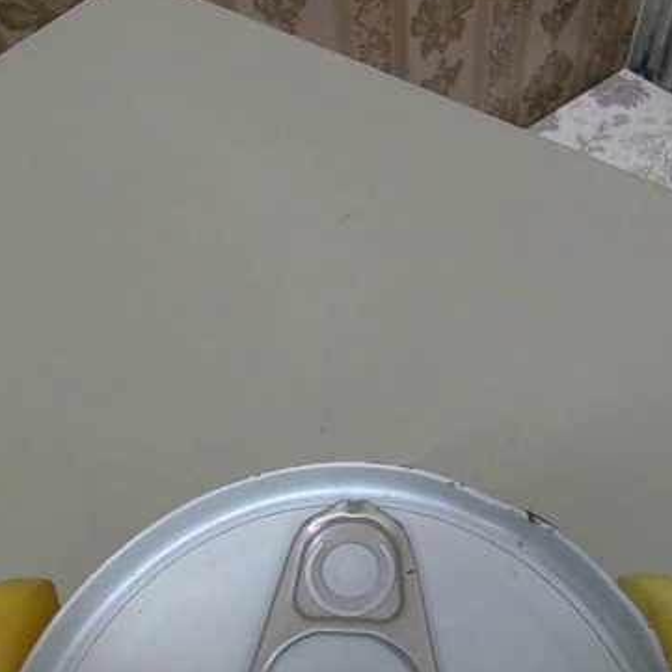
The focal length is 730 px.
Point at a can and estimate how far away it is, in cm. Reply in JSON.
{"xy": [330, 628], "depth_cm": 7.8}
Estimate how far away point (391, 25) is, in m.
0.556
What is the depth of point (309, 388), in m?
0.173
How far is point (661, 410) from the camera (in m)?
0.161
